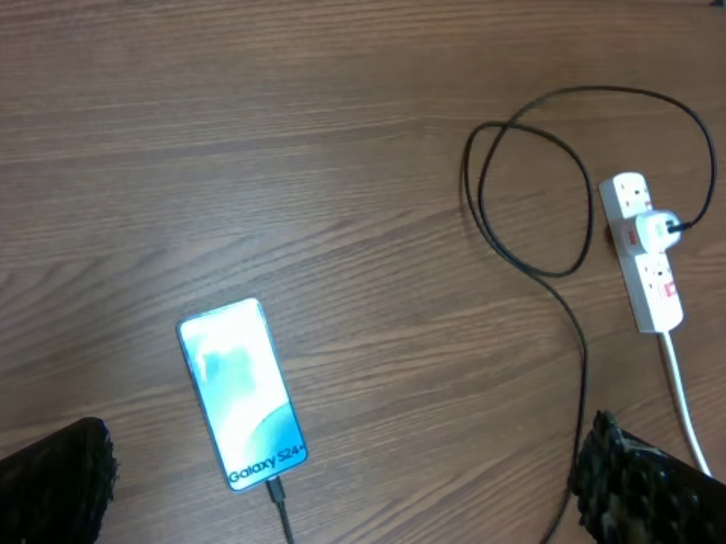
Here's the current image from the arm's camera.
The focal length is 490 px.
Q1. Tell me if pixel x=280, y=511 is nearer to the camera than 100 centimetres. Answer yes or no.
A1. yes

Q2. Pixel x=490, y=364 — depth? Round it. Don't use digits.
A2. fifty-five centimetres

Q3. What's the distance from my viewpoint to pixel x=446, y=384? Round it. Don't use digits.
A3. fifty-three centimetres

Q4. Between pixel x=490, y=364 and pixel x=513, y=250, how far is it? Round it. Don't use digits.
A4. fourteen centimetres

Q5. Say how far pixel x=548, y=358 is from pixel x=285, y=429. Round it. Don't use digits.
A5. thirty-two centimetres

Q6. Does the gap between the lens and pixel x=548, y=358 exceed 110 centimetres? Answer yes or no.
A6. no

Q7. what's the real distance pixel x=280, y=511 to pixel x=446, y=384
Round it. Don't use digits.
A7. twenty-one centimetres

